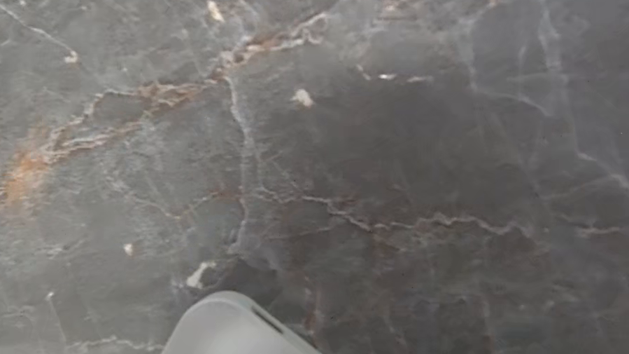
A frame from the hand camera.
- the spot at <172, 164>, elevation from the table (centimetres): 0.0
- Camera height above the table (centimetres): 10.8
